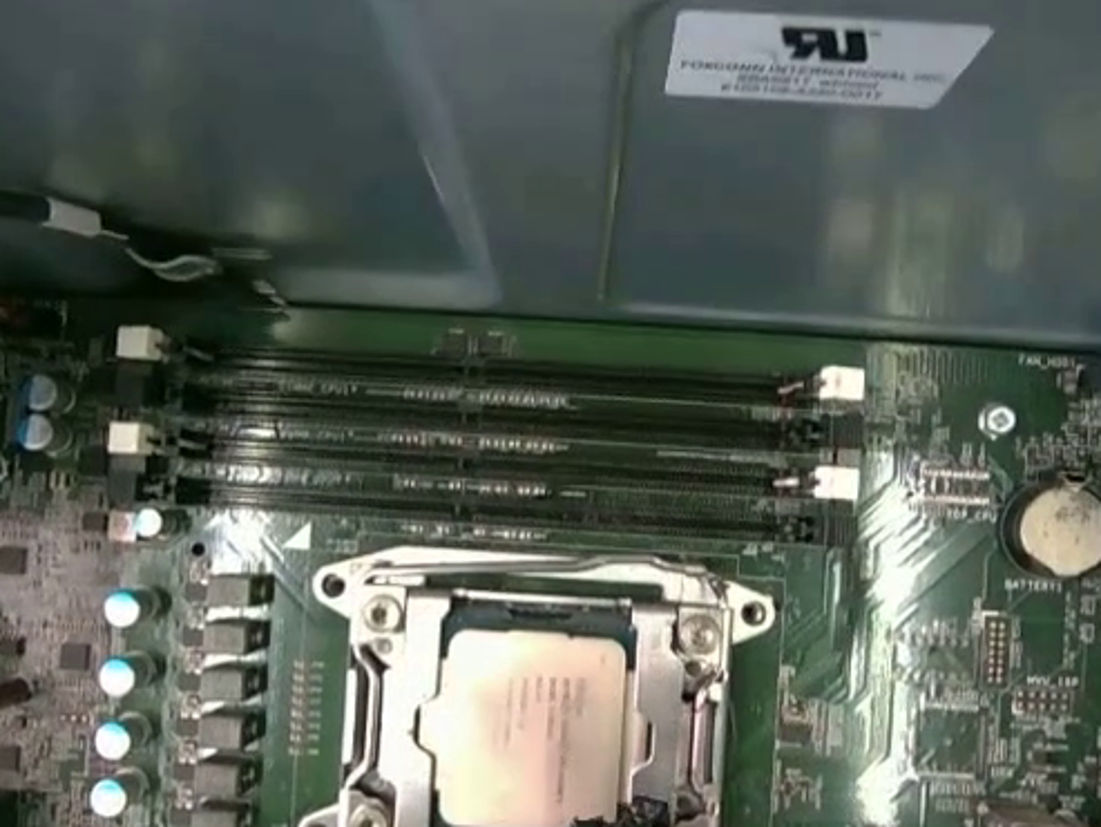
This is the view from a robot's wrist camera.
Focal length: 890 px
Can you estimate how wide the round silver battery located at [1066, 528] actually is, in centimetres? 2.3
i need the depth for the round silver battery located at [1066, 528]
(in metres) 0.194
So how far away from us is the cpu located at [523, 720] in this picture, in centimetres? 19.2
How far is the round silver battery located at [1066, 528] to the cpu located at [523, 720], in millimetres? 127
